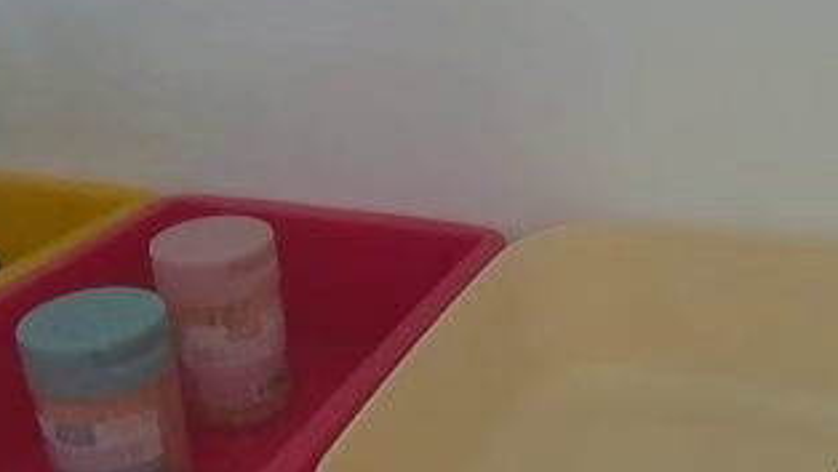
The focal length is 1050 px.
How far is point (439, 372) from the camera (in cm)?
37.2
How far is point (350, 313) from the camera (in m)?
0.504
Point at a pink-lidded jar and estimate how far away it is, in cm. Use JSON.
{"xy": [212, 262], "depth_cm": 41.3}
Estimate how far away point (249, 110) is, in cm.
50.1
